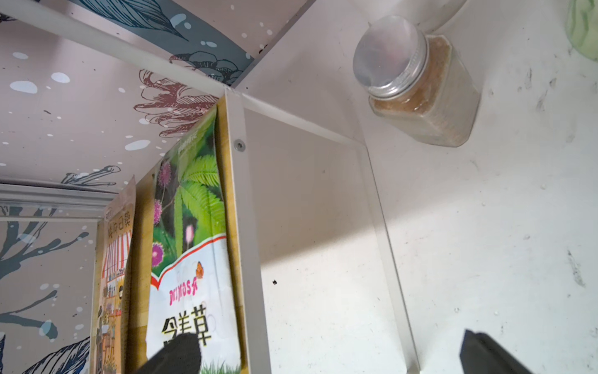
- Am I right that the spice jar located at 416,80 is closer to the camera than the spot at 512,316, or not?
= Yes
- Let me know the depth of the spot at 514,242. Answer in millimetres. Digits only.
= 189
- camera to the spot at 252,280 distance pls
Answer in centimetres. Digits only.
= 15.1
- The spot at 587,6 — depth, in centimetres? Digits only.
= 14.5
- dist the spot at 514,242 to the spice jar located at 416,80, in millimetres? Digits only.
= 138
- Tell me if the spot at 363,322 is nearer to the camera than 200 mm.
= No
